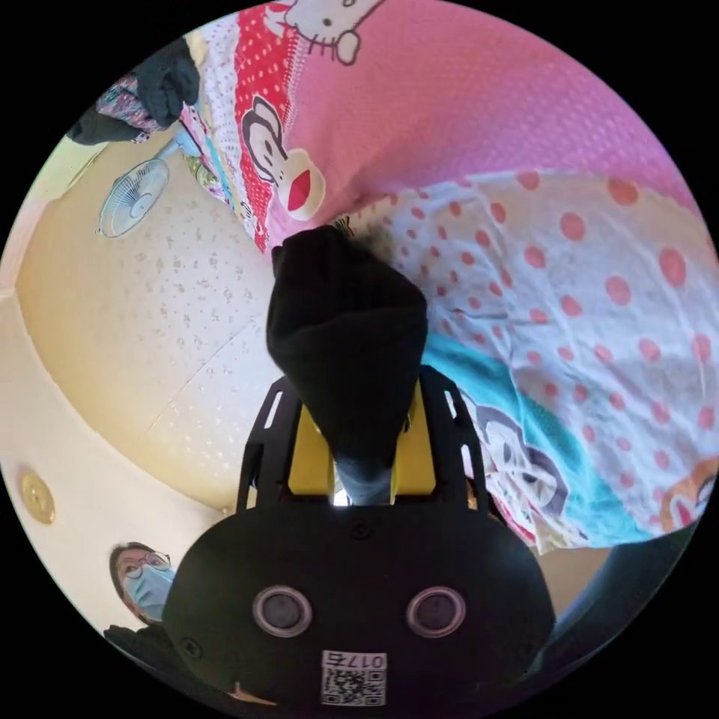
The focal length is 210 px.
### I want to know how far the surface at (238, 341) is from the camera. Use feet.
4.1 feet.

### What distance separates the surface at (177, 436) from the camera in feet?
4.4 feet.

### For this image, determine the depth of the surface at (258, 301). Use feet.
3.9 feet.

### What's the depth to the surface at (221, 362) in feet?
4.1 feet.

### If you measured straight from the surface at (221, 362) to the surface at (258, 301) with a ruler, what would you get in feet?
1.6 feet.

